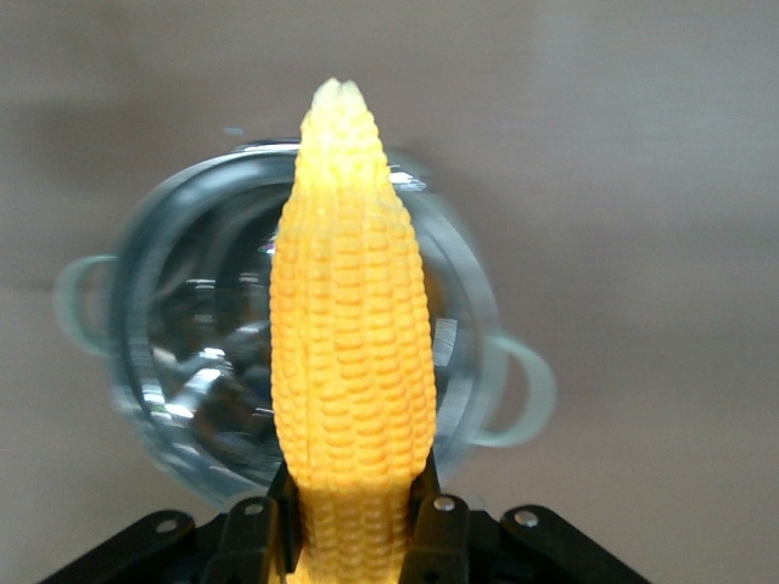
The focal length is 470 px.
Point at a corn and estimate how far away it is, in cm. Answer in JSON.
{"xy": [349, 321], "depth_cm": 11.9}
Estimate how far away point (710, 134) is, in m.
0.337
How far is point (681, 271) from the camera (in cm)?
36.2
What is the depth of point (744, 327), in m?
0.366
